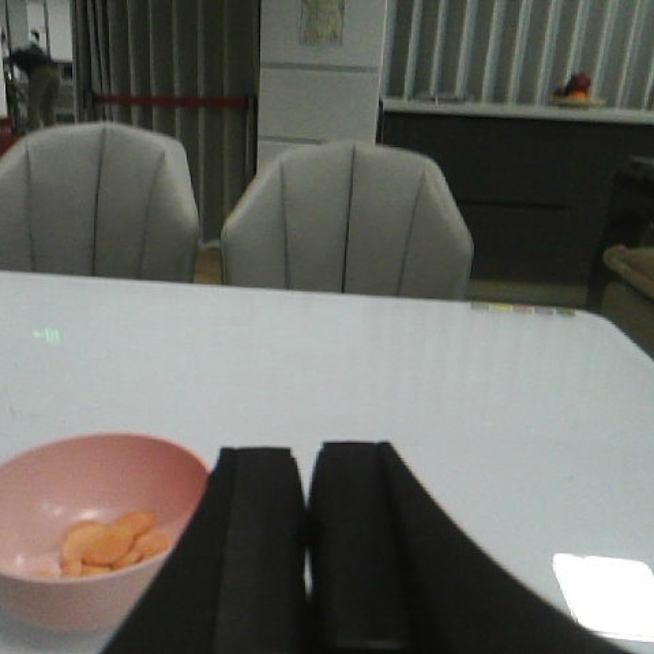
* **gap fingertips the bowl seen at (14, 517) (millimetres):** 311
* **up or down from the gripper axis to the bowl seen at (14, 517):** down
